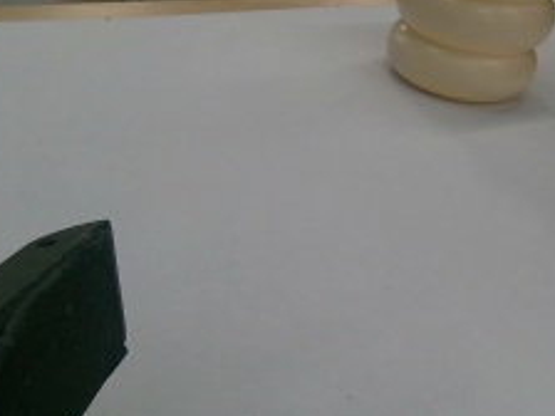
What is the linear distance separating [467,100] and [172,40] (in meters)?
0.206

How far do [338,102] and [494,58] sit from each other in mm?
103

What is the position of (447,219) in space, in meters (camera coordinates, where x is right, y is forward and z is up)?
(0.078, 0.240, -0.005)

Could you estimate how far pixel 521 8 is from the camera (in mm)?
310

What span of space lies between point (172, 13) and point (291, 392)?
1.297 ft

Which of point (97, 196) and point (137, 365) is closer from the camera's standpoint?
point (137, 365)

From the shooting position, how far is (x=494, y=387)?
0.166 metres

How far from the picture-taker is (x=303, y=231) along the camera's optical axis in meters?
0.225

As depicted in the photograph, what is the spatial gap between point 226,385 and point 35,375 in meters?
0.100

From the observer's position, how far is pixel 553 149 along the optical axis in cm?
30.5

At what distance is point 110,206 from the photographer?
230 mm

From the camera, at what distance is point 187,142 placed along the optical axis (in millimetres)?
276

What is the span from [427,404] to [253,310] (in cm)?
6.6

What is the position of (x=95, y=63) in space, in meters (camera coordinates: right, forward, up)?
(-0.110, 0.346, 0.089)

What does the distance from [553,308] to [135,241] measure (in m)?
0.164

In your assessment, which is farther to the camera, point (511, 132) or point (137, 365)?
point (511, 132)

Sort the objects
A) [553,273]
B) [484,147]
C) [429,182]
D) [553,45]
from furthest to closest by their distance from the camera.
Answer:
[553,45] > [484,147] > [429,182] > [553,273]

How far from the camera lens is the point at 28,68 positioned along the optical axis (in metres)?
0.331

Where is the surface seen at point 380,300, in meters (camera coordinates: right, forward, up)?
(0.038, 0.195, -0.034)

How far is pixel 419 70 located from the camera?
34.3cm

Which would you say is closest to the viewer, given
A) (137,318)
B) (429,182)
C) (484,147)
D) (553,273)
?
(137,318)

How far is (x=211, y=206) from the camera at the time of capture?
0.235 m
